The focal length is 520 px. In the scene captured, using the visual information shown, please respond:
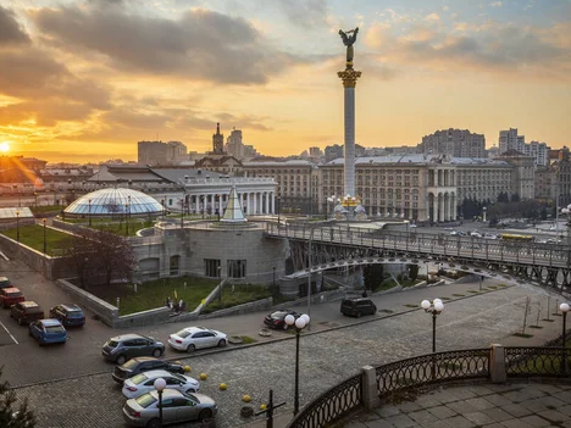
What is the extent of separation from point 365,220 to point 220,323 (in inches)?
1238

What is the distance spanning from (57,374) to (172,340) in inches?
237

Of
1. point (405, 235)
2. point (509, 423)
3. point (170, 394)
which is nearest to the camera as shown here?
point (509, 423)

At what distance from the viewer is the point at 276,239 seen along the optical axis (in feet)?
151

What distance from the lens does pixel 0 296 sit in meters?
33.8

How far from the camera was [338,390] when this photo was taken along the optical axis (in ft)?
39.5

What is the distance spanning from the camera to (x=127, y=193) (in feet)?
208

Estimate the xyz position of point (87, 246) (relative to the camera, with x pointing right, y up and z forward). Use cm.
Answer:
(-1477, -246, 3857)

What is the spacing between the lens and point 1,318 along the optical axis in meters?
31.0

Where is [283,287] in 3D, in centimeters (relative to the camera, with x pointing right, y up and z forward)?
(-17, -624, 4448)

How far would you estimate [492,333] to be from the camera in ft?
112

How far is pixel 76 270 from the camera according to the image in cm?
3996

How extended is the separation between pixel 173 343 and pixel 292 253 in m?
18.6

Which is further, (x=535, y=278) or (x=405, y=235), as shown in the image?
(x=405, y=235)

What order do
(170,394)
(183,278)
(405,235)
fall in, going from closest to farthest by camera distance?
(170,394), (405,235), (183,278)

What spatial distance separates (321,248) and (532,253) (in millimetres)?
16038

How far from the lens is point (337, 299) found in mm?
43815

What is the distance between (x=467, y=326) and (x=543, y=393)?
73.2ft

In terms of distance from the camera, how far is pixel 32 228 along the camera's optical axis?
60.3 metres

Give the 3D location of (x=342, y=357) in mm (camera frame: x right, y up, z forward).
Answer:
(2954, -7517, 27391)

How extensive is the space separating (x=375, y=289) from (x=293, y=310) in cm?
1178

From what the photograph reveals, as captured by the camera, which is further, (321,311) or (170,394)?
(321,311)

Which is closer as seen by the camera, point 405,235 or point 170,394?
point 170,394
